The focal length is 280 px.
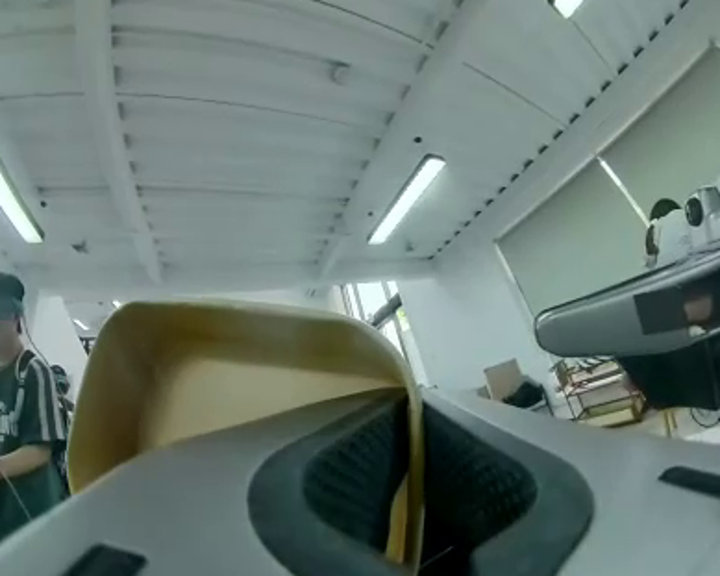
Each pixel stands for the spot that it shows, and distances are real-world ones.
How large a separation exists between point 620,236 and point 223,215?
13.935ft

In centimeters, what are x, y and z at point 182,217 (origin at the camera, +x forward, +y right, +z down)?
(247.7, -172.8, -63.1)

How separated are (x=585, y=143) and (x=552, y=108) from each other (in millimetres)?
645

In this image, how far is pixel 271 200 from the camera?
259.0 centimetres

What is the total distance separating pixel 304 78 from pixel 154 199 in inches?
65.94

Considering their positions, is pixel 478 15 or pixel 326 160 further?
pixel 326 160

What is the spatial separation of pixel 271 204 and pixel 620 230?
3.781 metres

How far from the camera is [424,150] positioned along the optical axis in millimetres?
2366

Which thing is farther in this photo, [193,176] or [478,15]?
[193,176]

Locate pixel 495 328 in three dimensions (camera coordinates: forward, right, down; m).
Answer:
(3.853, 1.983, 0.646)

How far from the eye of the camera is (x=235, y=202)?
98.11 inches

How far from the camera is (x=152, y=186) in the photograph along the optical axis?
202.4 cm

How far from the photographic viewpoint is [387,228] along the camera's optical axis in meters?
2.799

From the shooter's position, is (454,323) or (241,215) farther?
(454,323)

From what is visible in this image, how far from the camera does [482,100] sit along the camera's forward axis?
6.232ft

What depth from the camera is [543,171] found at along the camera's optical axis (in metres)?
2.750

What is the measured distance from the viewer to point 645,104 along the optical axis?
154.3 cm

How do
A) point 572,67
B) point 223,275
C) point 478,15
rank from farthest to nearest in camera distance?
point 223,275 → point 572,67 → point 478,15

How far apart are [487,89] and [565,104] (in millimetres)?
1078

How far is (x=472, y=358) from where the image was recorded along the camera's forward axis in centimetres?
431.0

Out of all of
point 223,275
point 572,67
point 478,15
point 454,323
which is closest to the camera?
point 478,15

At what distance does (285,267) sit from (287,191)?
142.6cm

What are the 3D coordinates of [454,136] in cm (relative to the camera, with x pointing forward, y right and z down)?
(224.2, 84.7, -140.2)
